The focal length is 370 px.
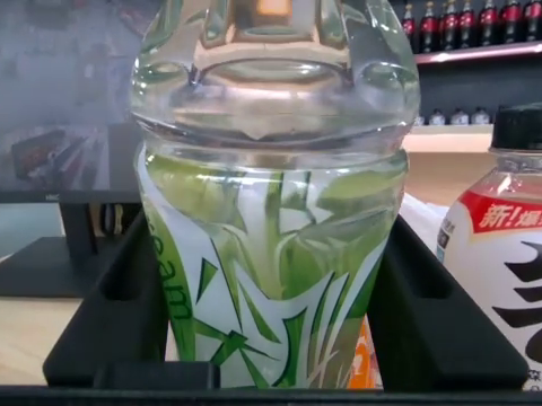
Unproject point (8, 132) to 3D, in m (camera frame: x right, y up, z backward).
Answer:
(-0.369, 0.100, -0.489)

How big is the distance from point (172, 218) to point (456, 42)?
189.1cm

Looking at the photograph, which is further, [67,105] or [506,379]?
[67,105]

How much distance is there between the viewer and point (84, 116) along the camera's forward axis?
487 mm

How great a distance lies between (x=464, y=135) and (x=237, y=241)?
400 mm

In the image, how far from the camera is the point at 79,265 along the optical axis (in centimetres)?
52.8

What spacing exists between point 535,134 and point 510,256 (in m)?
0.051

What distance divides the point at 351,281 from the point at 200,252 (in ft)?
0.117

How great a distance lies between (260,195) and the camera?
0.250 ft

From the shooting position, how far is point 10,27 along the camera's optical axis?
0.477m

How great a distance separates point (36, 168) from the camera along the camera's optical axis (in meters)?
0.491

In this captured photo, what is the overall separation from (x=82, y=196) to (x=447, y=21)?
5.535ft

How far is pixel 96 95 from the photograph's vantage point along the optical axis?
485 millimetres

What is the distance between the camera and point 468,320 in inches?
3.15

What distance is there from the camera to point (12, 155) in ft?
1.610

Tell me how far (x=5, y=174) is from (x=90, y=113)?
0.154 meters

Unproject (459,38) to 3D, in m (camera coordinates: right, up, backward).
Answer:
(0.789, 0.696, -1.639)

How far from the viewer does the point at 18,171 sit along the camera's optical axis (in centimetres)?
49.2

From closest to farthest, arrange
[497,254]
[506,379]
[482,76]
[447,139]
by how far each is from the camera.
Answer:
[506,379]
[497,254]
[447,139]
[482,76]

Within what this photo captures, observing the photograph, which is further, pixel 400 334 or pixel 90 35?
pixel 90 35

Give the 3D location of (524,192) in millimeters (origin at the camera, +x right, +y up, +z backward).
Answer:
(105, 4, -164)

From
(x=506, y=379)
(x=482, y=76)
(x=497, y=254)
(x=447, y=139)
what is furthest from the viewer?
(x=482, y=76)

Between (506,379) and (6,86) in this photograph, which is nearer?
(506,379)
